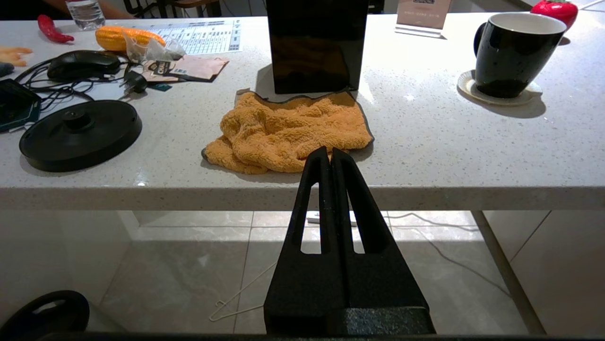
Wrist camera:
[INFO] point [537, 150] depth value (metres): 0.371
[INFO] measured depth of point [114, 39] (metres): 0.605
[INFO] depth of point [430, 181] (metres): 0.334
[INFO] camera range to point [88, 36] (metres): 0.707
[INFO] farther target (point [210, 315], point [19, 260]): point [210, 315]
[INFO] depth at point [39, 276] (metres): 1.013
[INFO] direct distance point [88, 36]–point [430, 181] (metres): 0.802
